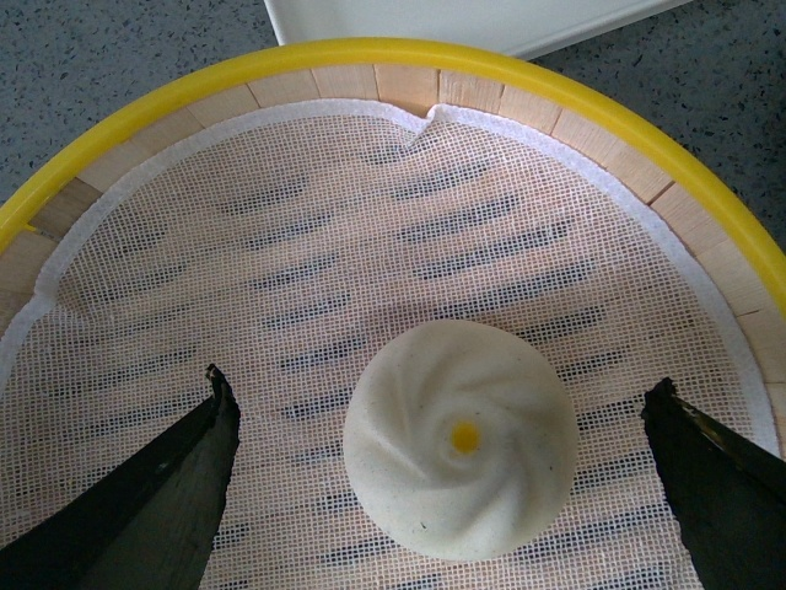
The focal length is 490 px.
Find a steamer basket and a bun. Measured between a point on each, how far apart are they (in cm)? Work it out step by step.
Steamer basket: pixel (370, 55), depth ≈ 12.5 cm
Bun: pixel (457, 459), depth ≈ 10.3 cm
Difference in the image plane ≈ 9.8 cm
Depth difference = 12.5 - 10.3 = 2.2 cm
Total distance = √(difference in the image plane² + depth difference²) = √(9.8² + 2.2²) = 10.0 cm
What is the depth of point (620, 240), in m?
0.138
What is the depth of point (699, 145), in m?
0.175
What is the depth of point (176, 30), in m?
0.204
